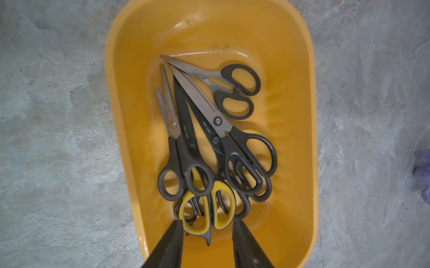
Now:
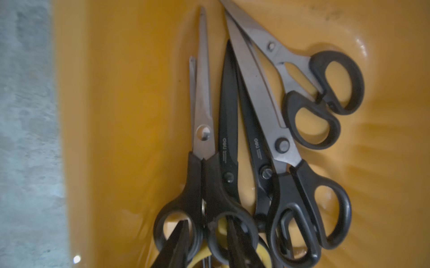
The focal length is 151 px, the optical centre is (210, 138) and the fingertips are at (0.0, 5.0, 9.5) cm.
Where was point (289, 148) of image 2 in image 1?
[222, 121]
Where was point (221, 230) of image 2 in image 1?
[195, 178]
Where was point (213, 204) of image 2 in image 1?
[184, 162]
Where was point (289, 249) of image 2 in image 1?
[247, 186]
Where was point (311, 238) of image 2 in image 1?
[252, 172]
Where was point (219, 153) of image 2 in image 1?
[182, 134]
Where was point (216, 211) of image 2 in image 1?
[187, 165]
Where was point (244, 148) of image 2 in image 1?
[200, 130]
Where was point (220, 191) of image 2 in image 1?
[187, 153]
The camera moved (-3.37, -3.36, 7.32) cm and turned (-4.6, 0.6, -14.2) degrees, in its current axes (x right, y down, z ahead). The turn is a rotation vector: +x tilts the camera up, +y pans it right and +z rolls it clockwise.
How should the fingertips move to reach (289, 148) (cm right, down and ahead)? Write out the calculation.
Match in image 1: (222, 121)
Lens distortion: small
Corrected for the turn = (222, 121) rotated by (4.6, -0.6, 14.2) degrees = (226, 112)
Shift in x = 226 − 289 = -63 px
Pixels from centre = 226 − 210 = 16 px
Depth = (focal length × move right − pixels from centre × move ahead) / shift = (151 × (-3.37) − 16 × 7.32) / (-63) = (-508.87 − 117.12) / (-63) = -625.99 / (-63) = 9.9 cm
Right of the camera = (x − centre x) × depth / focal length = (289 − 210) × 9.9 / 151 = 5.2 cm
Down from the camera = (y − centre y) × depth / focal length = (148 − 138) × 9.9 / 151 = 0.7 cm
From the fingertips = (right, down, depth) − fingertips = (5.2, 0.7, 9.9) − (0.0, 5.0, 9.5) = (5.2, -4.3, 0.4) cm
Would the fingertips close on that exact spot? no
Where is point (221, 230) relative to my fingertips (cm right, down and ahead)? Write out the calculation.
Match in image 1: (195, 178)
Lens distortion: small
Corrected for the turn = (195, 178) rotated by (4.6, -0.6, 14.2) degrees = (186, 160)
Shift in y = 160 − 230 = -70 px
Pixels from centre = 160 − 138 = 22 px
Depth = (focal length × move down − pixels from centre × move ahead) / shift = (151 × (-3.36) − 22 × 7.32) / (-70) = (-507.36 − 161.04) / (-70) = -668.4 / (-70) = 9.5 cm
Right of the camera ≈ 0.7 cm
Down from the camera ≈ 5.4 cm
From the fingertips = (right, down, depth) − fingertips = (0.7, 5.4, 9.5) − (0.0, 5.0, 9.5) = (0.7, 0.4, 0.0) cm
Would the fingertips close on that exact spot? yes
